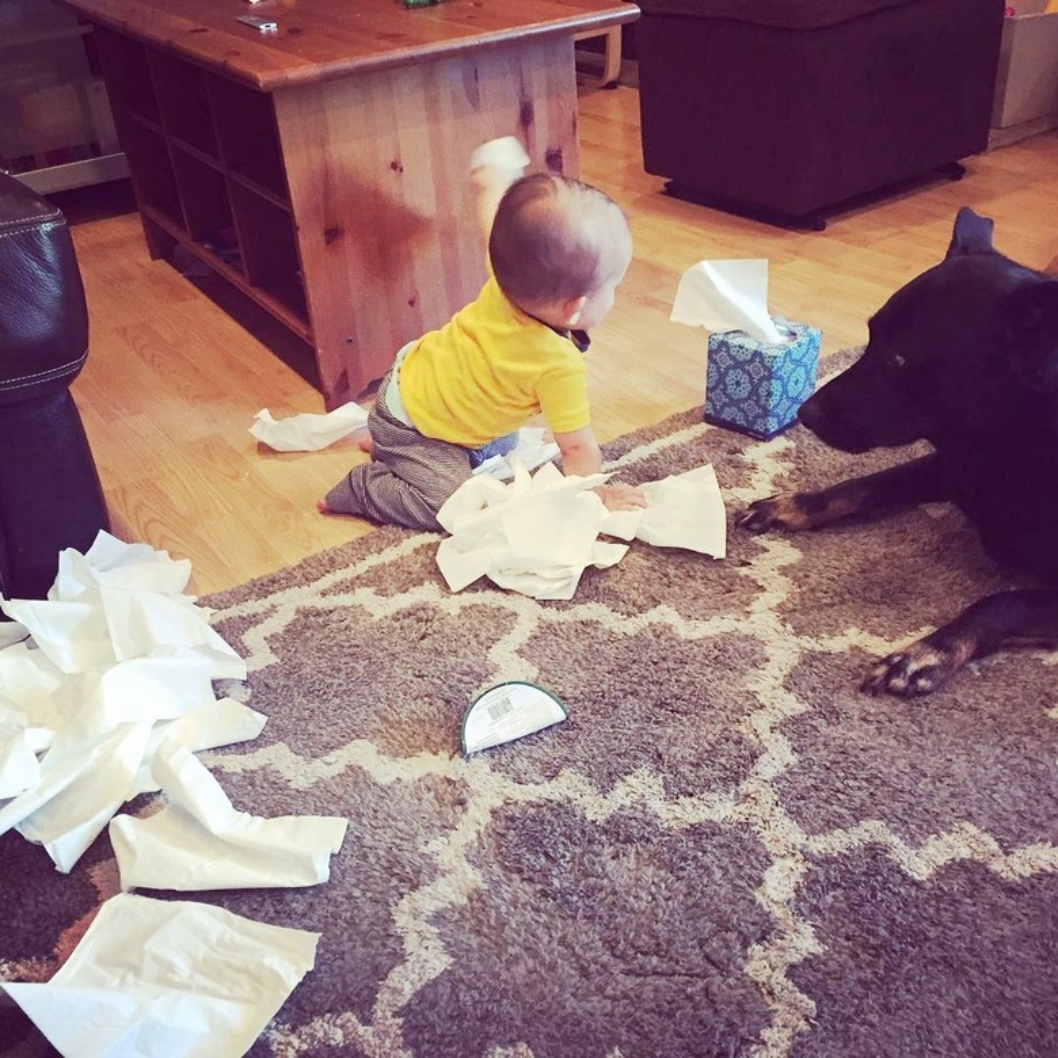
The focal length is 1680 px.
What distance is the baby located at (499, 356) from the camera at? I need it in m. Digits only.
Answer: 1.85
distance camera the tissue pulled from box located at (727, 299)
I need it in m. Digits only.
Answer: 2.01
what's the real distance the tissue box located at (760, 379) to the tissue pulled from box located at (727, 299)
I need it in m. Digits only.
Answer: 0.11
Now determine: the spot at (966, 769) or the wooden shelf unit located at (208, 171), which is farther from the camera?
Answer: wooden shelf unit located at (208, 171)
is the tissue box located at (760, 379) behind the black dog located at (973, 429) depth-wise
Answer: yes
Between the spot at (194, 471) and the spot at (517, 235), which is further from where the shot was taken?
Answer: spot at (194, 471)
